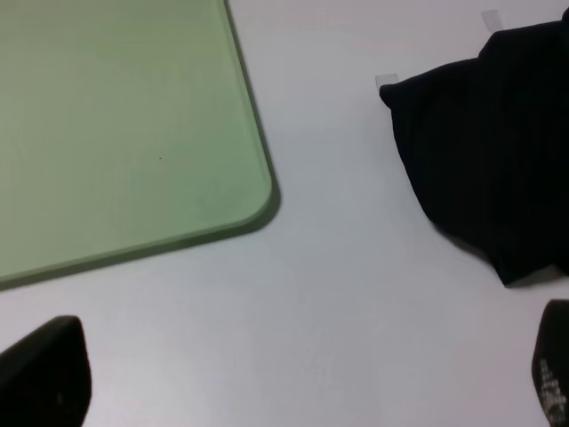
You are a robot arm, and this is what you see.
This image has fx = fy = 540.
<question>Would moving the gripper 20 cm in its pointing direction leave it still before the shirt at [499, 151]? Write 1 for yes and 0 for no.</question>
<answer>1</answer>
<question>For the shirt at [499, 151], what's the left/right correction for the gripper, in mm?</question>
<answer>Roughly 156 mm right.</answer>
